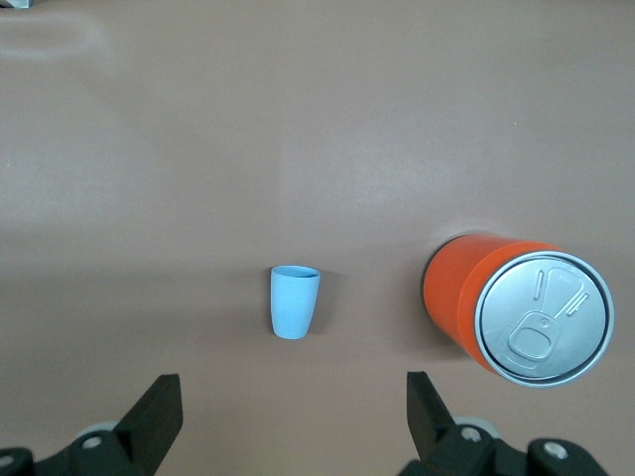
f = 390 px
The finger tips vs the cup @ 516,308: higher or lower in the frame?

Lower.

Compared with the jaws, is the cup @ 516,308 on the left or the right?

Right.

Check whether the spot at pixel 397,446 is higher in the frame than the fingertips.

No.

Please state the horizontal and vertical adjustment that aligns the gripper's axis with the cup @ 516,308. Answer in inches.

Right 9.6 in; down 2.1 in.

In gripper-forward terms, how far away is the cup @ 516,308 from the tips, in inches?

10.9 in.

